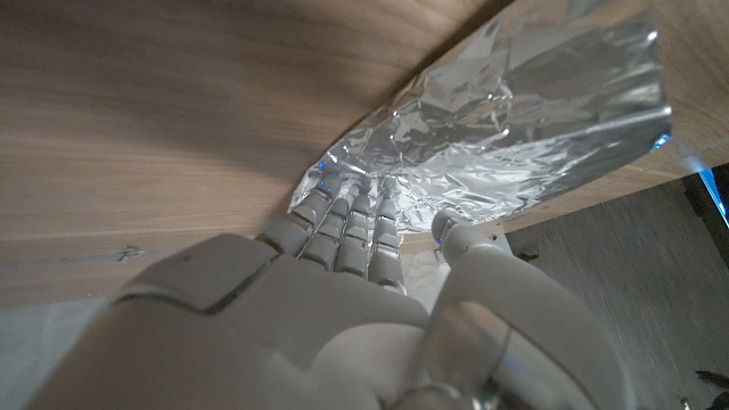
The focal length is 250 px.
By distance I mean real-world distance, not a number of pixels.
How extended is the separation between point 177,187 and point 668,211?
2196 mm

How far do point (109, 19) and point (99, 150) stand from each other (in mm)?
73

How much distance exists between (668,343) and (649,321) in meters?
0.113

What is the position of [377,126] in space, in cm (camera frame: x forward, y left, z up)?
(12.6, -0.4, 4.0)

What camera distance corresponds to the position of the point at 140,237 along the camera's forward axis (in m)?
0.224

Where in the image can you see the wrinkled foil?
(514, 125)

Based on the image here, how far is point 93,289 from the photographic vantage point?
0.345 metres

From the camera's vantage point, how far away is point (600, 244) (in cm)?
155.9

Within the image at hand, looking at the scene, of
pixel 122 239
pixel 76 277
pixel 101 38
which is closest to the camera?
pixel 101 38

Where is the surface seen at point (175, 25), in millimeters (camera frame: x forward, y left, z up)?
(82, 62, 56)

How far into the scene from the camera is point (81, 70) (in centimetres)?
8.7

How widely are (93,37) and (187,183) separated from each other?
0.096m

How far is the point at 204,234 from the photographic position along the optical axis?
9.74 inches

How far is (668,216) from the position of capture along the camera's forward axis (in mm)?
1418

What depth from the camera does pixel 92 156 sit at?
124 mm

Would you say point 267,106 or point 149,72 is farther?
point 267,106

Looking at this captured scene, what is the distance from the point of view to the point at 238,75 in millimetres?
103

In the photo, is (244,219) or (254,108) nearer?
(254,108)
